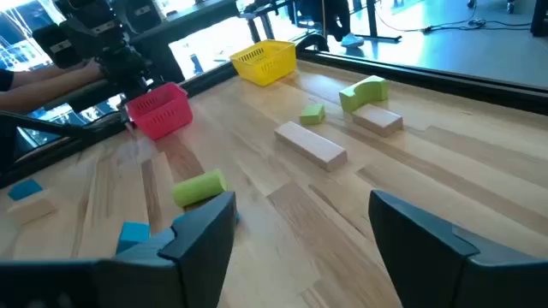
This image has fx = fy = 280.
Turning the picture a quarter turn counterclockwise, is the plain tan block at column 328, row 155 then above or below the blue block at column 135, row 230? above
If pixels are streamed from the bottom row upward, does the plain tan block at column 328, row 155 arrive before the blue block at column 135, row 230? no
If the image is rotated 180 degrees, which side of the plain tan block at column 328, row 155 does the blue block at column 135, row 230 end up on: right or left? right
